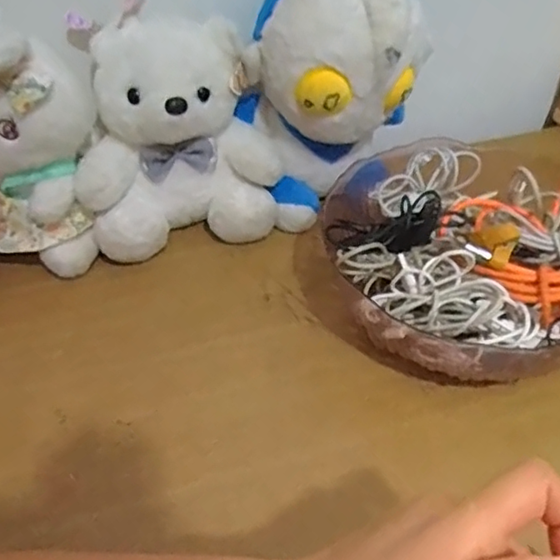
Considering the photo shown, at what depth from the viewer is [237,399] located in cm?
46.1

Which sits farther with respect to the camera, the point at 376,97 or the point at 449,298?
the point at 376,97

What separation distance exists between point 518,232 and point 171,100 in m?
0.287

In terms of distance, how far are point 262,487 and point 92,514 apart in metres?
0.116

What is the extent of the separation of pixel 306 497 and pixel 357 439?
5.8 cm

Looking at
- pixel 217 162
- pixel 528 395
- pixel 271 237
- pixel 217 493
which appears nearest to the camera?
pixel 217 493

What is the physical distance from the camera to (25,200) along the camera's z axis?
1.681ft

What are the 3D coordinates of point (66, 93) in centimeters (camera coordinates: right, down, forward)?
(-16.5, -14.4, 45.1)

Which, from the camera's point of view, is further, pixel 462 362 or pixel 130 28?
pixel 130 28

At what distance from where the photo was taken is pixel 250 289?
53.9 centimetres

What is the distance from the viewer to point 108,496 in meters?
0.405

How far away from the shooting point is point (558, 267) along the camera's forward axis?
456 millimetres

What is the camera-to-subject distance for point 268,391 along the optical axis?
1.529 feet

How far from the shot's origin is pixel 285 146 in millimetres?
555

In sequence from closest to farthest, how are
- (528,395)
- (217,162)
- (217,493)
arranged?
(217,493)
(528,395)
(217,162)

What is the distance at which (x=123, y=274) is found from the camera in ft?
1.817

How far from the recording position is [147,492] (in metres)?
0.406

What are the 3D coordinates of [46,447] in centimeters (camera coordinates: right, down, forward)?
(-17.4, 12.4, 43.7)

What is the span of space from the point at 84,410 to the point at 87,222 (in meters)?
0.171

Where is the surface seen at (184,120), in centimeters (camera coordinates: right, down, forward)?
(-7.9, -13.2, 48.5)

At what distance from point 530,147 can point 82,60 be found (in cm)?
52.5

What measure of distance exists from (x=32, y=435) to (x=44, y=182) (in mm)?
205

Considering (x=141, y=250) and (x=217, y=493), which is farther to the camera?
(x=141, y=250)
